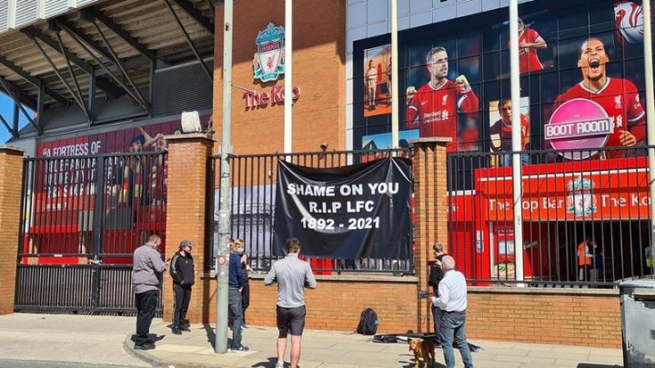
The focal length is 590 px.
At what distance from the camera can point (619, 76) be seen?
22031mm

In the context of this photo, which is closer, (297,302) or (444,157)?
(297,302)

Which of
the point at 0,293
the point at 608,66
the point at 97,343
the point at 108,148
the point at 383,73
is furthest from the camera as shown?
the point at 108,148

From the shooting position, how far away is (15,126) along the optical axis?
4962cm

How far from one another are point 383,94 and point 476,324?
1901 cm

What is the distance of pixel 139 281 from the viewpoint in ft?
29.1

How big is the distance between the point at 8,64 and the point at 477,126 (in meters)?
33.8

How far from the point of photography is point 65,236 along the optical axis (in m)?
13.7

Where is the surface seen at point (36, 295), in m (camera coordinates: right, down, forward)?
(-6.50, 2.50, 13.17)

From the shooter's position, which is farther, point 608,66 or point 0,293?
point 608,66

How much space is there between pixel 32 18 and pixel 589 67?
97.1ft

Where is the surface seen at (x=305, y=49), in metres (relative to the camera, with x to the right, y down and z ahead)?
(-1.10, -6.64, 29.03)

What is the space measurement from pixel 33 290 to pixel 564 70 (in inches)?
793

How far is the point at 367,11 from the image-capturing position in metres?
28.4

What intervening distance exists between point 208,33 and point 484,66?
1665 centimetres

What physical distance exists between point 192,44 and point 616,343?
29836 mm

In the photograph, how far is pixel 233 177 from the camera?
12.0 metres

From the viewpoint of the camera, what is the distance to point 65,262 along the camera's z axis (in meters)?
14.4

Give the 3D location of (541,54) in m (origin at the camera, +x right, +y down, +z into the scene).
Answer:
(8.67, -5.23, 23.81)

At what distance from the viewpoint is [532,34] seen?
24.1 meters

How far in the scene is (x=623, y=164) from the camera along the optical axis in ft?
51.4

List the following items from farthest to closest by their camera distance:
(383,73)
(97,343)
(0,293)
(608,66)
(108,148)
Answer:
(108,148) → (383,73) → (608,66) → (0,293) → (97,343)

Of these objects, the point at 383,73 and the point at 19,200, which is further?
the point at 383,73
